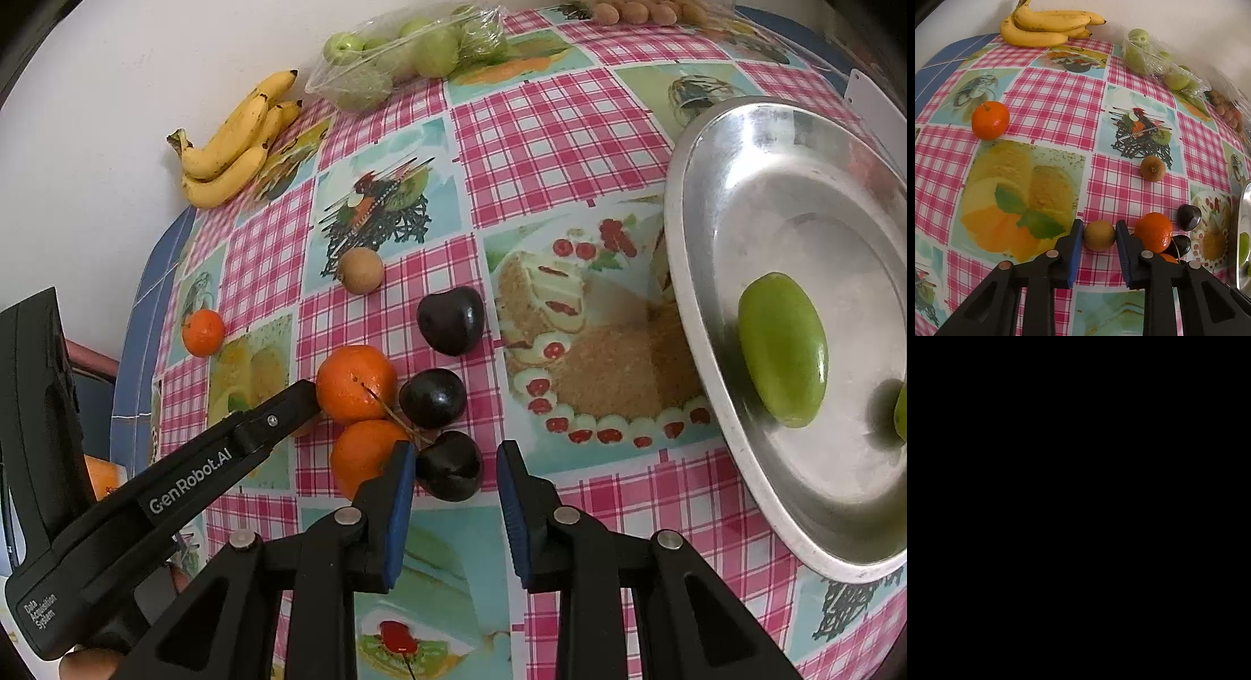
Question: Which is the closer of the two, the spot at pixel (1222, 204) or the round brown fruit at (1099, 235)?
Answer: The round brown fruit at (1099, 235)

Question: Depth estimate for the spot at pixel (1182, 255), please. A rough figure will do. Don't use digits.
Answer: One hundred ten millimetres

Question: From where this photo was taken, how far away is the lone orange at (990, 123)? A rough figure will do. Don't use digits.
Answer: One hundred twenty millimetres

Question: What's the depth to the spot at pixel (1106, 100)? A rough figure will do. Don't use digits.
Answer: One hundred eighty-eight millimetres

